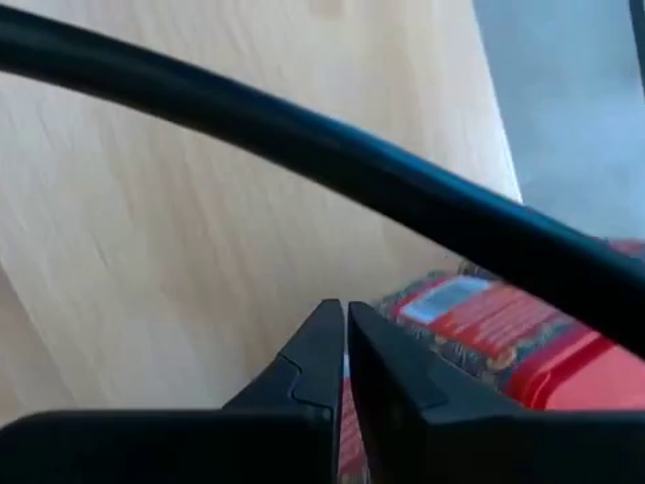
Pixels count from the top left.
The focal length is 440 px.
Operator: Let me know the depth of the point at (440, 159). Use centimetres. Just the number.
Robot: 19.0
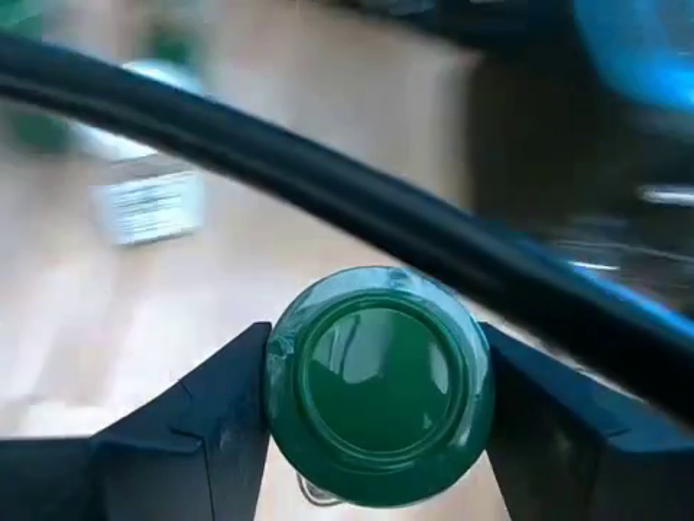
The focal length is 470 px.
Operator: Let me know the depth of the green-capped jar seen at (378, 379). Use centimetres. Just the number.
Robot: 8.1
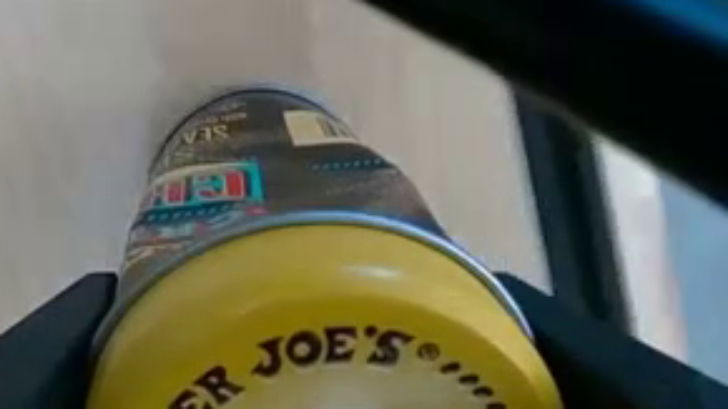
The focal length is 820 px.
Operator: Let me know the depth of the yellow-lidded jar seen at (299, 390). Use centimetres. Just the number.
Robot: 7.8
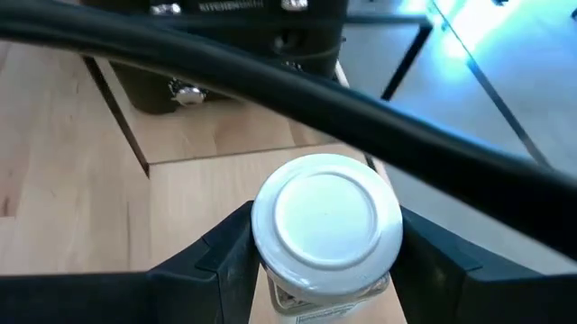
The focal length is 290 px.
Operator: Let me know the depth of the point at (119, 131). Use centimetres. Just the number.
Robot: 31.2
